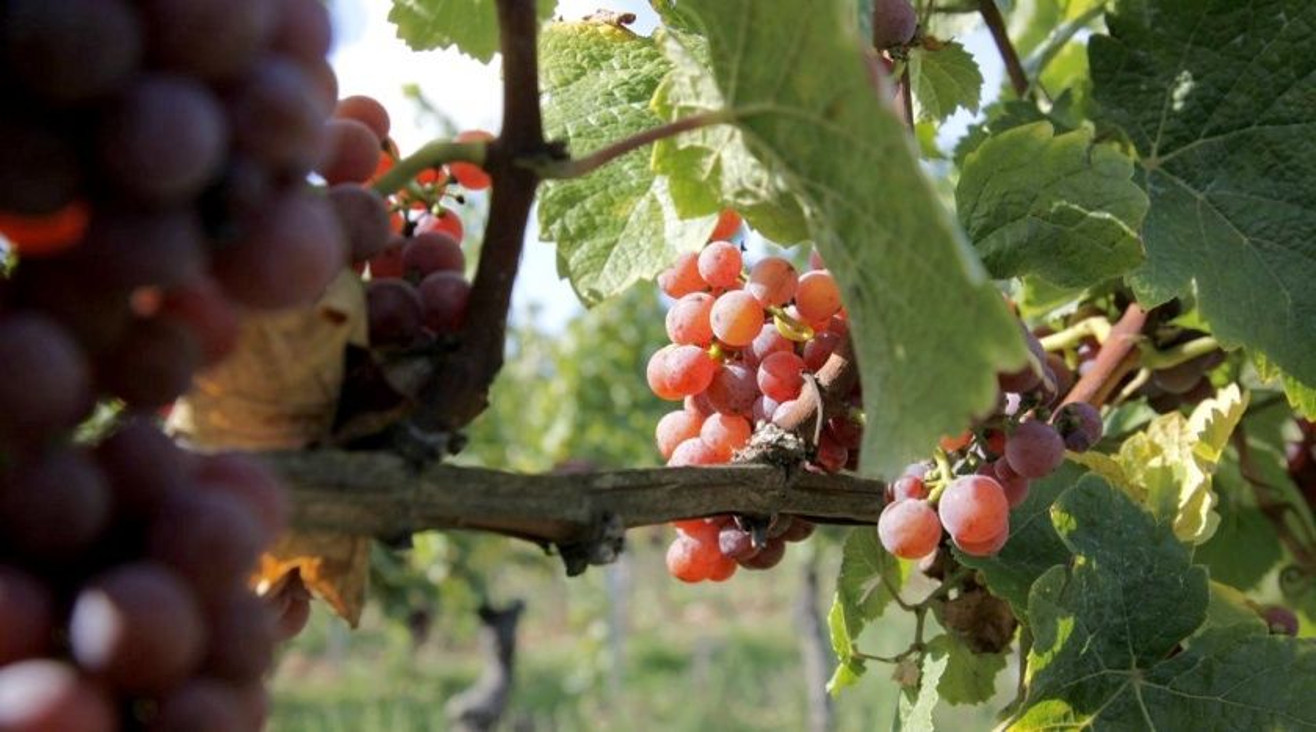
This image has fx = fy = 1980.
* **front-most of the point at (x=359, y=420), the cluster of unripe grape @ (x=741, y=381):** point at (x=359, y=420)
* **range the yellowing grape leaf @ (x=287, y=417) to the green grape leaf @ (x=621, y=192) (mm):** 195
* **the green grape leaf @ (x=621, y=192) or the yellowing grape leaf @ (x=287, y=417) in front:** yellowing grape leaf
